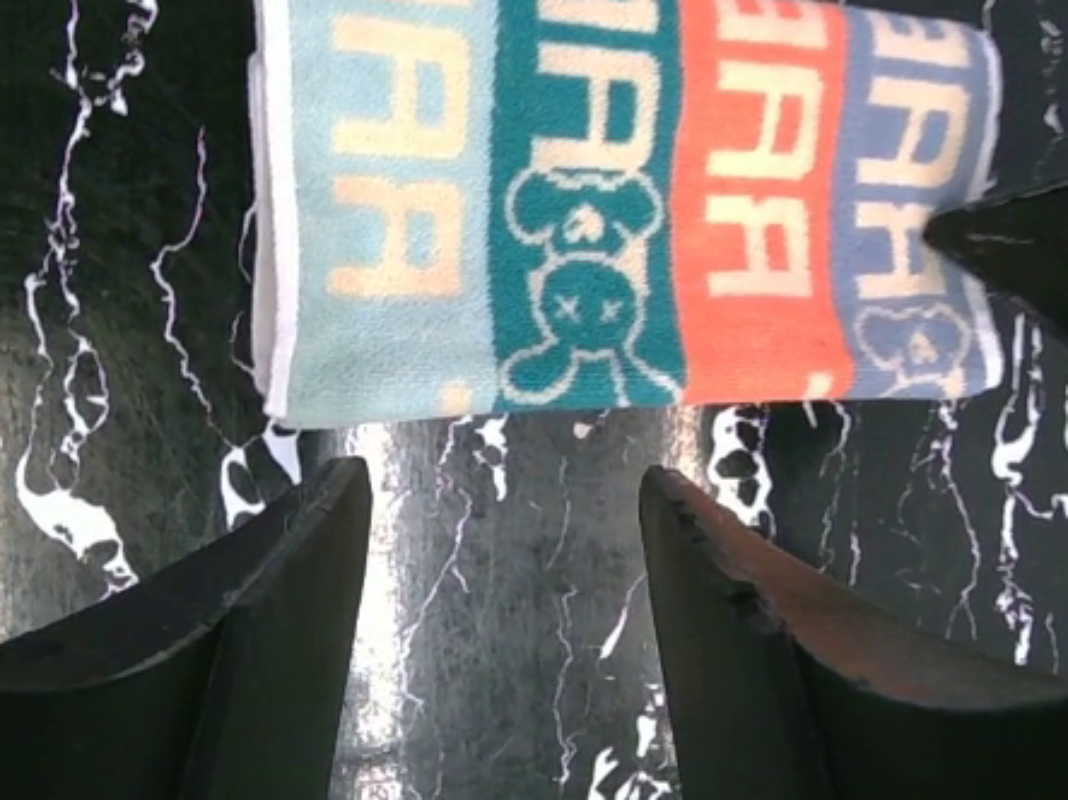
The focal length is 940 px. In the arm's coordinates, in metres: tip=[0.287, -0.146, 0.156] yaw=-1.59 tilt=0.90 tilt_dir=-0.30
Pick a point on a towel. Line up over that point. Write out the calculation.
Towel: at (553, 189)
Going straight down, the gripper lands at: (364, 428)
Offset right in the image ≈ 0.059 m
Offset up in the image ≈ 0.071 m
Image right, in the arm's axes = (cos(yaw), sin(yaw)) = (cos(-1.59), sin(-1.59)) = (-0.019, -1.000)
Image up, in the arm's axes = (-sin(yaw), cos(yaw)) = (1.000, -0.019)
Move = offset right · image right + offset up · image up = 0.059 · (-0.019, -1.000) + 0.071 · (1.000, -0.019) = (0.070, -0.060) m
New position = tip + move = (0.287, -0.146) + (0.070, -0.060) = (0.357, -0.206) m
Distance to move = √(0.070² + (-0.060)²) = 0.092 m
Lined up before moving (within 0.02 m)? 0.092 ≥ 0.02, so no
